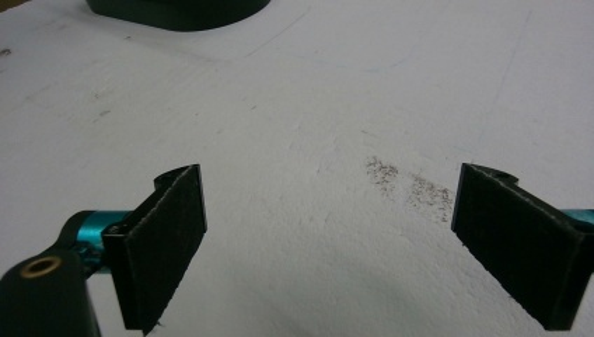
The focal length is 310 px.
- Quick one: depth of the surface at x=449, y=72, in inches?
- 9.0 inches
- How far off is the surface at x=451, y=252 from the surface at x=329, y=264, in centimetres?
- 5.6 centimetres
